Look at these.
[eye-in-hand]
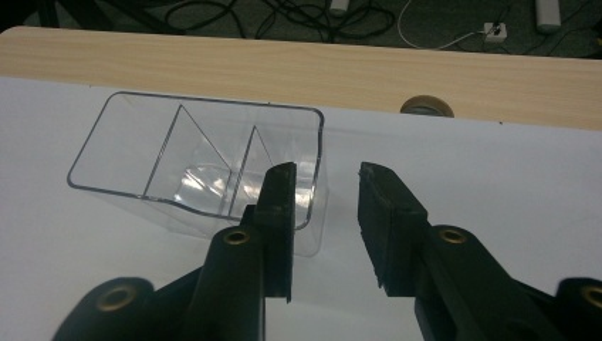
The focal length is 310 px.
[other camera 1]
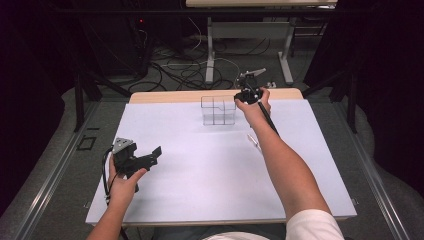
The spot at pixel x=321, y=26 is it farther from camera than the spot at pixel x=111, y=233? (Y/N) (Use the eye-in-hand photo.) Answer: Y.
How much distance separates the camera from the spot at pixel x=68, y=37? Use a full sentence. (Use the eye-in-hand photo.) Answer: From the look of it, the spot at pixel x=68, y=37 is 40.9 cm from the camera.
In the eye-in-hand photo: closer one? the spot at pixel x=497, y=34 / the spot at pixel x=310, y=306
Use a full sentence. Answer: Measured from the camera, the closer of the spot at pixel x=497, y=34 and the spot at pixel x=310, y=306 is the spot at pixel x=310, y=306.
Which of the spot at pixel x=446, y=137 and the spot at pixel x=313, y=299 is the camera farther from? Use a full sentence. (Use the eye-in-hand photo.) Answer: Given the spot at pixel x=446, y=137 and the spot at pixel x=313, y=299, the farther one from the lens is the spot at pixel x=446, y=137.
